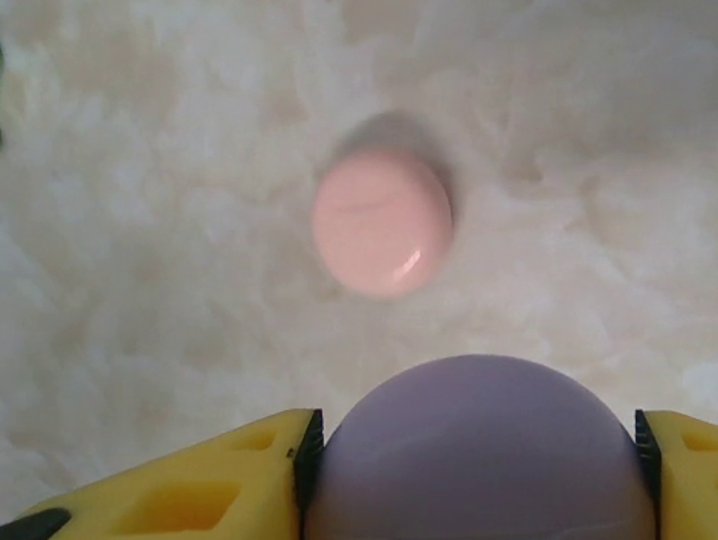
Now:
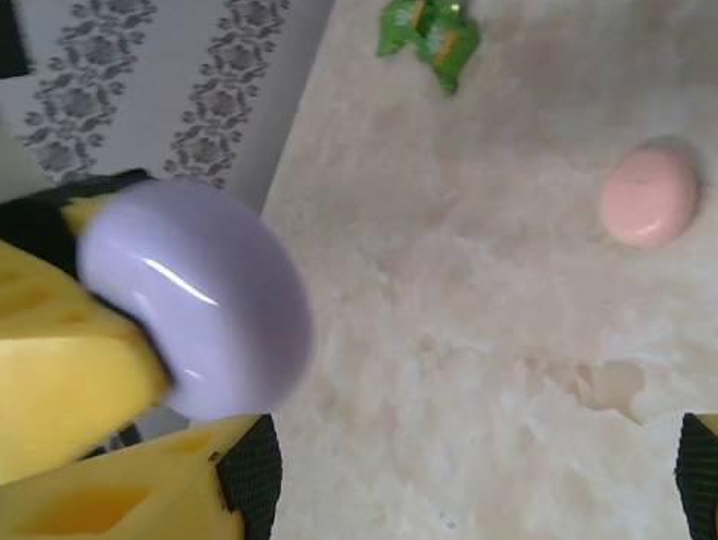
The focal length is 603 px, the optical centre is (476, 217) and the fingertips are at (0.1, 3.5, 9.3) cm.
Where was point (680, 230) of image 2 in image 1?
[444, 246]
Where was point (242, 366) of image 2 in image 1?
out of view
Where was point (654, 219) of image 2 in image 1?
[410, 251]
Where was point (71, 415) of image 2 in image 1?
out of view
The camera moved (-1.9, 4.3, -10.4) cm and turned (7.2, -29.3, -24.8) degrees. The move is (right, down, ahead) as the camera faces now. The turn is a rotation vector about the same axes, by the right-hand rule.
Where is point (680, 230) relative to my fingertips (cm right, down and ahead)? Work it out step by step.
Same point in image 1: (444, 246)
Lens distortion: small
Corrected for the turn = (444, 246) rotated by (-7.2, 29.3, 24.8) degrees = (736, 383)
Disparity in y = 383 − 230 = 153 px
Pixels from centre = 383 − 217 = 166 px
Depth = (focal length × move down − pixels from centre × move ahead) ÷ disparity = (603 × 4.3 − 166 × (-10.4)) ÷ 153 = (2592.9 − (-1726.4)) ÷ 153 = 4319.3 ÷ 153 = 28.2 cm
Right of the camera = (x − centre x) × depth ÷ focal length = (680 − 476) × 28.2 ÷ 603 = 9.5 cm
Down from the camera = (y − centre y) × depth ÷ focal length = (230 − 217) × 28.2 ÷ 603 = 0.6 cm
From the fingertips = (right, down, depth) − fingertips = (9.5, 0.6, 28.2) − (0.1, 3.5, 9.3) = (9.4, -2.9, 18.9) cm
Between the fingers? no
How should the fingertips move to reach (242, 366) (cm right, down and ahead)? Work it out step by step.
Same point in image 1: out of view, so can't triangulate
Estimated depth ≈ 10.1 cm
Right of the camera = (x − centre x) × depth ÷ focal length = (242 − 476) × 10.1 ÷ 603 = -3.9 cm
Down from the camera = (y − centre y) × depth ÷ focal length = (366 − 217) × 10.1 ÷ 603 = 2.5 cm
From the fingertips = (right, down, depth) − fingertips = (-3.9, 2.5, 10.1) − (0.1, 3.5, 9.3) = (-4.0, -1.0, 0.8) cm
Between the fingers? maybe
